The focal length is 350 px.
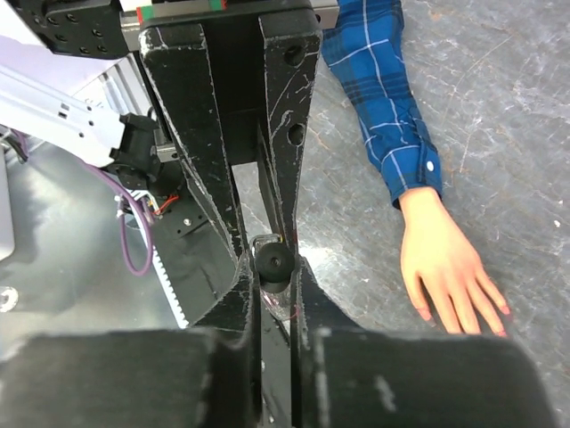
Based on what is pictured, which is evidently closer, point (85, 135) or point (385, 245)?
point (85, 135)

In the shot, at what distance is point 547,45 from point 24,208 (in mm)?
895

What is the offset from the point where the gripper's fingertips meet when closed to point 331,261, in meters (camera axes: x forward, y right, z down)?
(0.320, 0.067, 0.042)

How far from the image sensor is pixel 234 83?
0.475 feet

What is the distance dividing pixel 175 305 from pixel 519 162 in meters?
0.508

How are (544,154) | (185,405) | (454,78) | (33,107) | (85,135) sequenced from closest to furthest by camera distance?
(185,405) → (33,107) → (85,135) → (544,154) → (454,78)

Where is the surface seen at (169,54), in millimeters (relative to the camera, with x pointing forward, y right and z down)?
(111, -37, -51)

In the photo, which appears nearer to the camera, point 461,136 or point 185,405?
point 185,405

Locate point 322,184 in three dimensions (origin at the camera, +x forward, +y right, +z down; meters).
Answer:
(0.504, 0.057, -0.044)

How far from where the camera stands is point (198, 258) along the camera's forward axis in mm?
522

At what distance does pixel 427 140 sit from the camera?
447 mm

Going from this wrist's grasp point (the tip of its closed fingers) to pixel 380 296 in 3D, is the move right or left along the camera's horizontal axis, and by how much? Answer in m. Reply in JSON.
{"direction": "right", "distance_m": 0.125}

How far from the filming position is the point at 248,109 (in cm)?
16.1

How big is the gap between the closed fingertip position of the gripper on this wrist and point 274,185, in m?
0.035

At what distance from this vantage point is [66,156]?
2.158 ft

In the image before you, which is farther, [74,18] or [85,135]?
[85,135]

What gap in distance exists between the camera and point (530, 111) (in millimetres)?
455

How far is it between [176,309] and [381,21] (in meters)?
0.504

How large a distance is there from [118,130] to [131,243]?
0.208m

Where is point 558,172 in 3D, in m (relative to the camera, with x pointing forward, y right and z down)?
(0.426, 0.340, -0.052)

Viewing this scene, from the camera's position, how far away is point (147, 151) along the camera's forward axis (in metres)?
0.451

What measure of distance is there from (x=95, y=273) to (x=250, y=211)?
0.280 m

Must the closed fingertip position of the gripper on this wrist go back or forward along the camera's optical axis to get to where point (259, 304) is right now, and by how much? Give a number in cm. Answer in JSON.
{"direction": "back", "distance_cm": 5.6}

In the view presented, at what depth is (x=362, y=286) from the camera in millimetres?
450

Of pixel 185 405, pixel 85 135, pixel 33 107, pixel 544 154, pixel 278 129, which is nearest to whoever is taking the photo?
pixel 185 405

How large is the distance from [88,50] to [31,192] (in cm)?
56.9

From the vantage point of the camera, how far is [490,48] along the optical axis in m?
0.494
